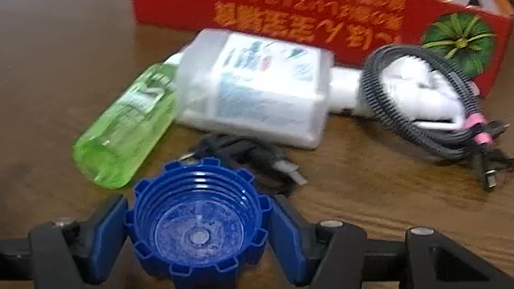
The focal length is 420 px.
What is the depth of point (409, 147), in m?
0.230
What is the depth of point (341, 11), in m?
0.294
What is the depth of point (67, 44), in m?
0.355
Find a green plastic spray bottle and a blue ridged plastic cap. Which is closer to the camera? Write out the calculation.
Green plastic spray bottle: at (129, 129), depth ≈ 20.4 cm
Blue ridged plastic cap: at (195, 225), depth ≈ 13.7 cm
Depths: 13.7 < 20.4
Answer: blue ridged plastic cap
